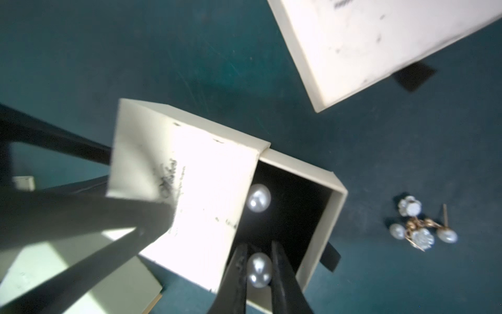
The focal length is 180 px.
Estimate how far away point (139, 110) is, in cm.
9.0
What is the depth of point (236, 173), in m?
0.09
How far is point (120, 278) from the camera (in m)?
0.13
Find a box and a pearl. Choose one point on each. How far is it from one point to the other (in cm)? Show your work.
Box: at (183, 161), depth ~ 8.9 cm
Pearl: at (258, 198), depth ~ 9.1 cm
Difference across the image ~ 4.2 cm
Depth difference = 9.1 - 8.9 = 0.2 cm
Distance = sqrt(difference across the image**2 + depth difference**2) = sqrt(4.2**2 + 0.2**2) = 4.2 cm
